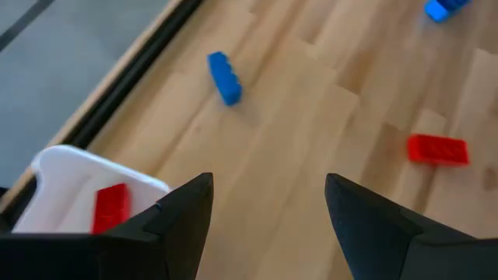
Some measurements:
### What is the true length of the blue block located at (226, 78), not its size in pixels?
It comes to about 7.0 cm.

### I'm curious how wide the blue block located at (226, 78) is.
Approximately 2.7 cm.

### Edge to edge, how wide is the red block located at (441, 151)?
3.6 cm or so.

